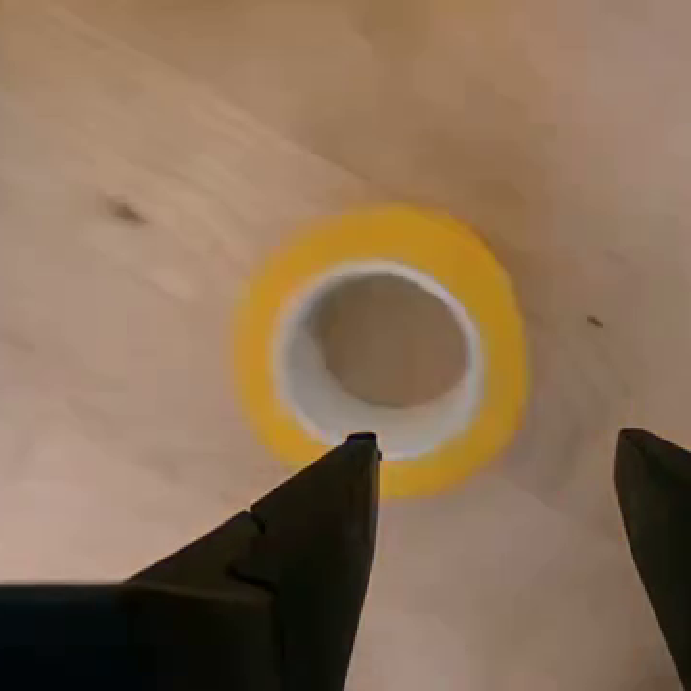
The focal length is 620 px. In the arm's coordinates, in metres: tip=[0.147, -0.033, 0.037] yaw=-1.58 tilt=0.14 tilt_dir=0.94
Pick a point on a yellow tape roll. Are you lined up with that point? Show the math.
Yellow tape roll: pixel (382, 346)
Spot straight below the gripper: (497, 414)
Gap right in the image: about -0.028 m
Gap up in the image: about 0.007 m
Image right, in the arm's axes = (cos(yaw), sin(yaw)) = (cos(-1.58), sin(-1.58)) = (-0.009, -1.000)
Image up, in the arm's axes = (-sin(yaw), cos(yaw)) = (1.000, -0.009)
Move = gap right * image right + gap up * image up = -0.028 * (-0.009, -1.000) + 0.007 * (1.000, -0.009) = (0.007, 0.028) m
Goal = tip + move = (0.147, -0.033) + (0.007, 0.028) = (0.154, -0.005) m
Length of the move = sqrt(0.007^2 + 0.028^2) = 0.029 m
Lined up (within 0.02 m)? 0.029 >= 0.02, so no
